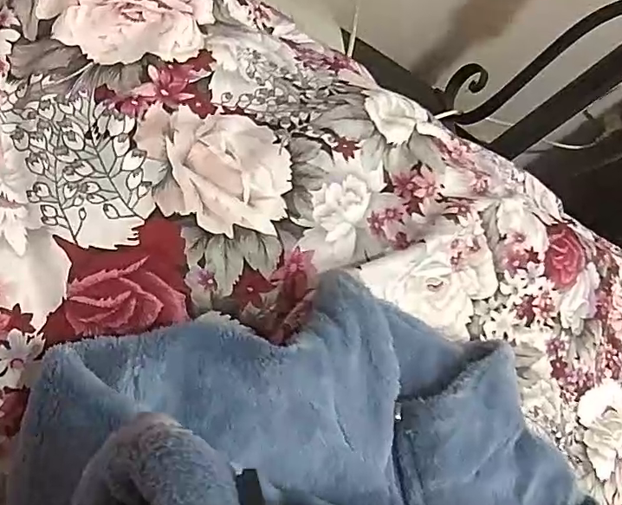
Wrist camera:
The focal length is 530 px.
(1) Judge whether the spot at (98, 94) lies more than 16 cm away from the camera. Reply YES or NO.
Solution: YES
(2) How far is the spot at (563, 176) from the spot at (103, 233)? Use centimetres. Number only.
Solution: 87.1
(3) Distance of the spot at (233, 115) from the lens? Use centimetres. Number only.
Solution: 28.2
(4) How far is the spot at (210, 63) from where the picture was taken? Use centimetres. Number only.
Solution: 28.6
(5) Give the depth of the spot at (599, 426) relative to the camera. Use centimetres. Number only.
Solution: 38.8
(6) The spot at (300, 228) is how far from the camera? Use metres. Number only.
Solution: 0.279
